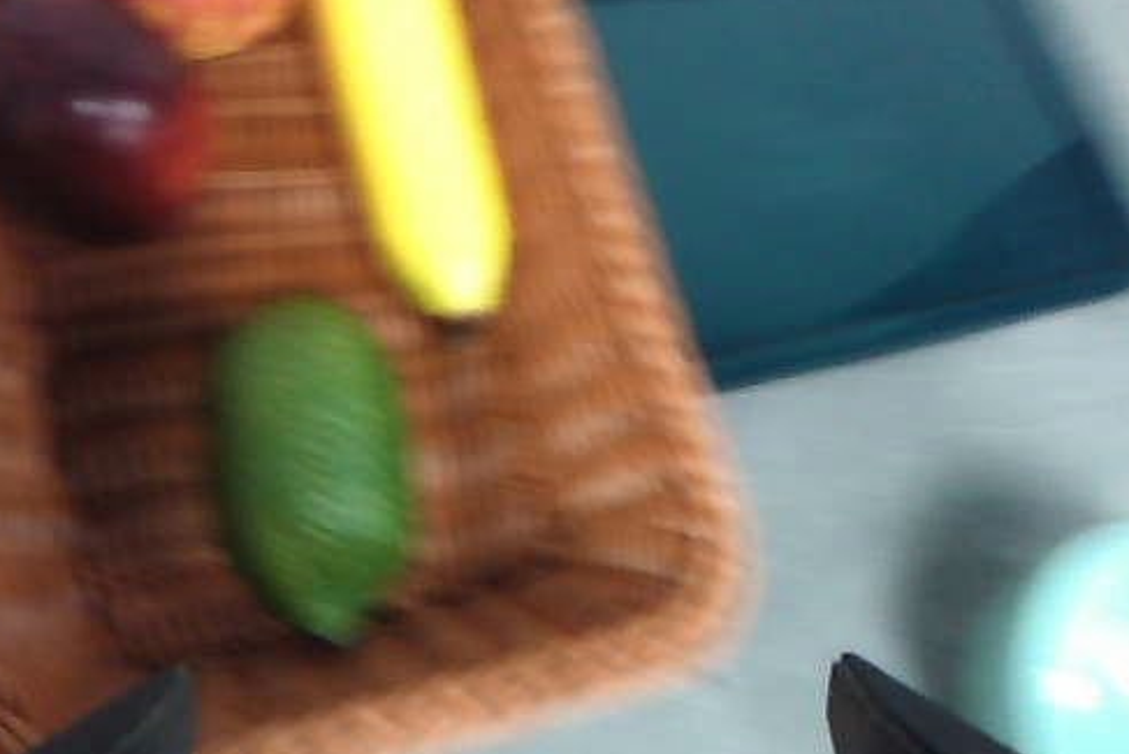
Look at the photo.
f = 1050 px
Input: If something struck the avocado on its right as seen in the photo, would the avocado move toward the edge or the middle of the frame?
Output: The edge.
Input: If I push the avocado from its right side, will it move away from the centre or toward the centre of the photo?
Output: Away from the centre.
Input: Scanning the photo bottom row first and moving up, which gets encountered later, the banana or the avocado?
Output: The banana.
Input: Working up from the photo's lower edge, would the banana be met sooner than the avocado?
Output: No.
